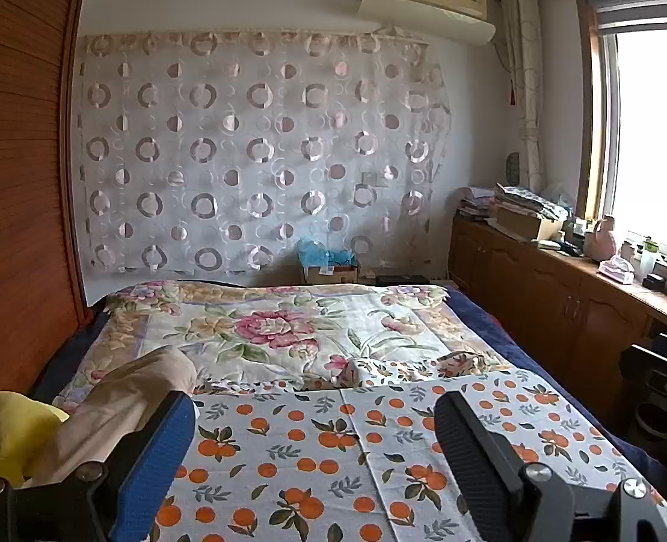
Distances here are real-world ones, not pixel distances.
Measure how far the spot at pixel x=468, y=24 and the spot at pixel x=607, y=265 are from each other.
1.55 meters
how far away is the orange-print sheet near x=323, y=500 from the camera in this shot
0.30 meters
Depth estimate for the spot at pixel x=73, y=75, please.
1.47 meters
